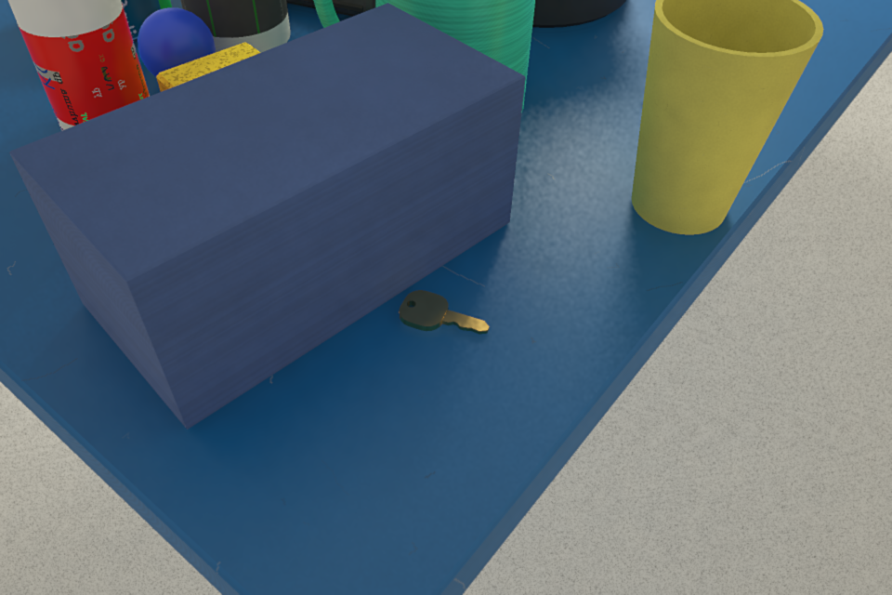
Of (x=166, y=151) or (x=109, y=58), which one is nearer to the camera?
(x=166, y=151)

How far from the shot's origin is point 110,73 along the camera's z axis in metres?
0.345

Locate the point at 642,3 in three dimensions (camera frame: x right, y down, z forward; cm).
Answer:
(14.1, -21.1, 53.8)

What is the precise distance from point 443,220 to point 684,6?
0.144 meters

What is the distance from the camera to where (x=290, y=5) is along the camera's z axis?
20.67 inches

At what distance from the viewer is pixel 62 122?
36.1 centimetres

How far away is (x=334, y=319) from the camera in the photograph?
12.27 inches

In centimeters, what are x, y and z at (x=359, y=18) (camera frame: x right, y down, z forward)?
(-4.0, -12.7, 34.3)

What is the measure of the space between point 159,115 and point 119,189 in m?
0.045

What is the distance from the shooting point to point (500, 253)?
35.6cm

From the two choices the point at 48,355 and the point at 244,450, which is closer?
the point at 244,450

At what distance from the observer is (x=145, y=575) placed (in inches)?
43.13

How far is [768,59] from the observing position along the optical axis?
0.289 meters

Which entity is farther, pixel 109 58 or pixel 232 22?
pixel 232 22

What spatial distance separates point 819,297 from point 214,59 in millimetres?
1413

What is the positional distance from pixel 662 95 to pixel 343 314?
0.165 m

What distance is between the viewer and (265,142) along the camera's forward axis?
27.5 cm
